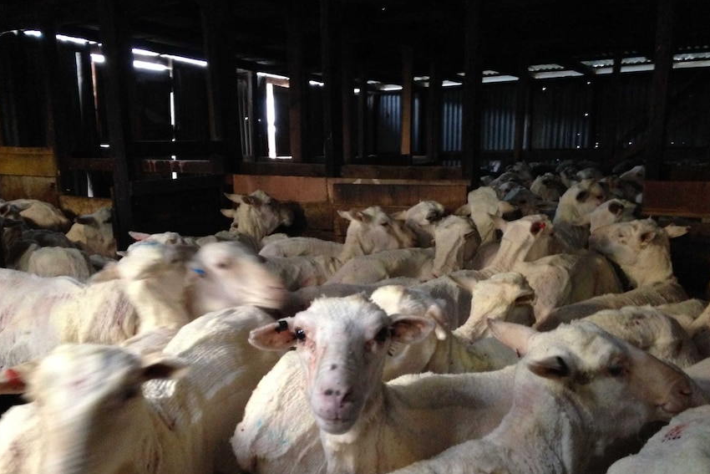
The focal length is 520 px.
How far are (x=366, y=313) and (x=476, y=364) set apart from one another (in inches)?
50.5

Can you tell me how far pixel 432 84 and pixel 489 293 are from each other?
10958 millimetres

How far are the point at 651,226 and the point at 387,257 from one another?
100 inches

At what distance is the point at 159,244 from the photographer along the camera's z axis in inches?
125

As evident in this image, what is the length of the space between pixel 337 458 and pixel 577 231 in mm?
4769

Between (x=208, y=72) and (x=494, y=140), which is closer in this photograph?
(x=208, y=72)

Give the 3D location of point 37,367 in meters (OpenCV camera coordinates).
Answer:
(-1.03, 0.42, 1.68)

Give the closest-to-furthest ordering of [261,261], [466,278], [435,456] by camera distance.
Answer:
[435,456], [261,261], [466,278]

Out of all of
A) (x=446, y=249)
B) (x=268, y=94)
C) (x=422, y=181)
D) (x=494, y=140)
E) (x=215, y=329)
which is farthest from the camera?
(x=494, y=140)

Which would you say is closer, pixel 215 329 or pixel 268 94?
pixel 215 329

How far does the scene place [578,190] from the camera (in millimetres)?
6873

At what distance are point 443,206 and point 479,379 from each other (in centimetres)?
386

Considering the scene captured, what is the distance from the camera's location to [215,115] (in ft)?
25.6

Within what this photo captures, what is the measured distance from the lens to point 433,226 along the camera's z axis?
5880 millimetres

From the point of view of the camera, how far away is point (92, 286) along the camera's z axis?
11.4 ft

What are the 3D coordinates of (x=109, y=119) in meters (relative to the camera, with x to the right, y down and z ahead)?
(-2.90, -1.39, 6.17)

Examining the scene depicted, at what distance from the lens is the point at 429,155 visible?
13725 mm

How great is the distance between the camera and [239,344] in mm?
2678

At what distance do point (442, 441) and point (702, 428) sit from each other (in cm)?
97

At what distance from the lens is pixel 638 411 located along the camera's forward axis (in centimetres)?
204

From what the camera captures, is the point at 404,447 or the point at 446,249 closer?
the point at 404,447

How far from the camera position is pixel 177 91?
45.4 feet

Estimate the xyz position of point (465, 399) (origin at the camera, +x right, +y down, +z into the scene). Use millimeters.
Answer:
(507, 743, 2384)
